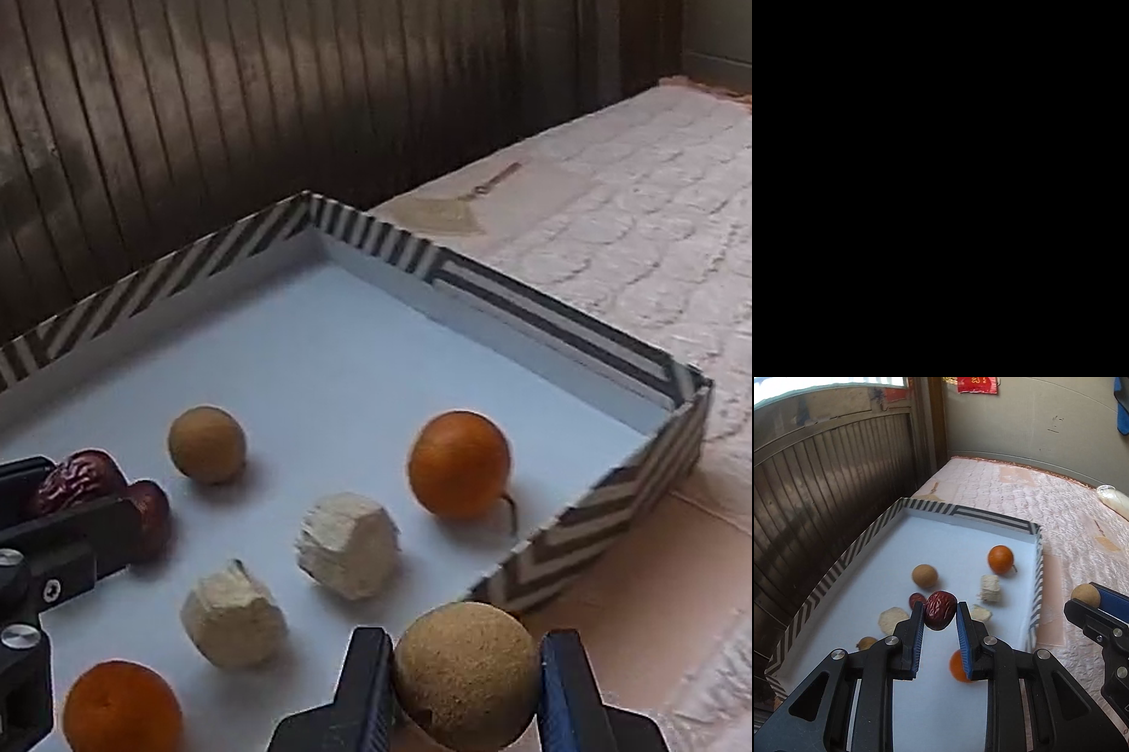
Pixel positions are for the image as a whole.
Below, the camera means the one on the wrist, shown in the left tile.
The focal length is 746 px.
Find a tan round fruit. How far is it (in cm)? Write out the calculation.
Position in the image: (465, 677)
Opposite edges: (394, 679), (540, 679)
Size in the image = 540 − 394 = 146 px
Physical size ≈ 2.2 cm
Distance = focal length × physical size / size in the image = 746 × 2.2 / 146 = 11.2 cm
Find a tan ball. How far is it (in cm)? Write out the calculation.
Position in the image: (207, 442)
Opposite edges: (207, 405), (207, 488)
Size in the image = 488 − 405 = 83 px
Physical size ≈ 2.8 cm
Distance = focal length × physical size / size in the image = 746 × 2.8 / 83 = 25.2 cm
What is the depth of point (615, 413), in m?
0.26
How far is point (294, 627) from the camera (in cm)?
20.9
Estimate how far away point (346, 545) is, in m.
0.20
